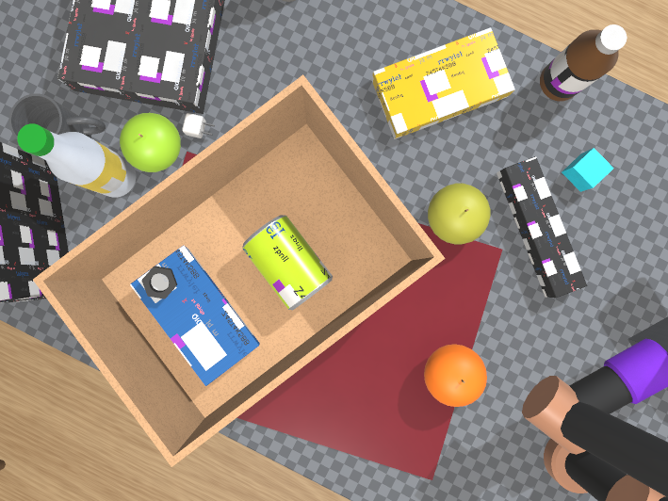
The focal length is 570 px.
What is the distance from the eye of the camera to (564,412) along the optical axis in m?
0.622

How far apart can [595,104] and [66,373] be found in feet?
4.975

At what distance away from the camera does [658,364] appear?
0.622 metres

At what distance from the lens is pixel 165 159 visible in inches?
29.69

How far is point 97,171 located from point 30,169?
4.73 inches

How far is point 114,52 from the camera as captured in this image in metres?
0.759

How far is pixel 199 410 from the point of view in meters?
0.790

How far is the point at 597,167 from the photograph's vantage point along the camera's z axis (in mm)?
778

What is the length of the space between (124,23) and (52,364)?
1209mm

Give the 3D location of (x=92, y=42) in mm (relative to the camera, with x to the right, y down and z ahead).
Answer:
(-324, -279, 759)

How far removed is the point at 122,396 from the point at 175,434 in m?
0.084

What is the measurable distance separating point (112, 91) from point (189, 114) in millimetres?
108

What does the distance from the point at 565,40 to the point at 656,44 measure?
0.263 meters

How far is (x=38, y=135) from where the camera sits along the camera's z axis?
57.5 cm

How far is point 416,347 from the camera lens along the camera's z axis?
2.628ft

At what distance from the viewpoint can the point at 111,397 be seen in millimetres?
1633

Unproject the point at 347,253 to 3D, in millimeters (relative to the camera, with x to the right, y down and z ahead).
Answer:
(18, 5, 802)

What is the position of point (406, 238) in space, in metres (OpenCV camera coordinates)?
(0.091, -0.015, 0.717)
